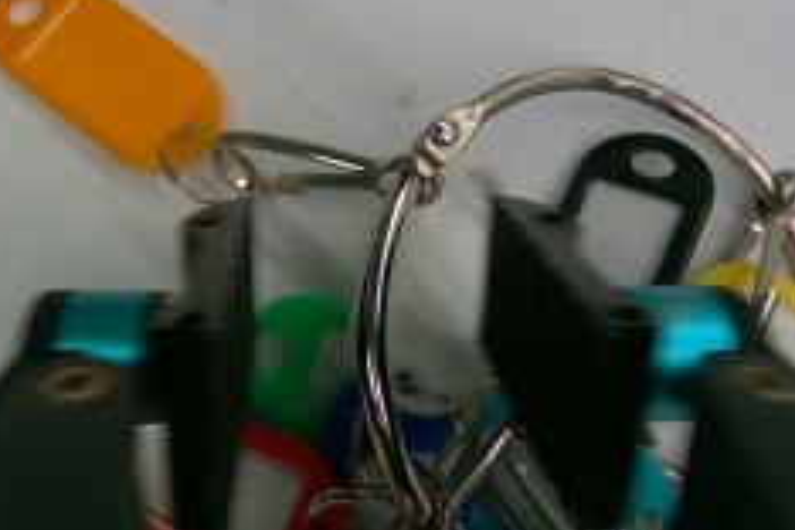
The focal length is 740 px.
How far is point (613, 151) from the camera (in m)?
0.13
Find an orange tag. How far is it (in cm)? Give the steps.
Location: (76, 49)
Opposite edges: (65, 117), (140, 20)
Apparent size = √((140 − 65)² + (117 − 20)²) = 123 px
True size ≈ 2.1 cm
Depth = focal length × true size ÷ apparent size = 740 × 2.1 ÷ 123 = 12.6 cm
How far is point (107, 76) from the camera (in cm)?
12.7
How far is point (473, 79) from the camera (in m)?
0.13
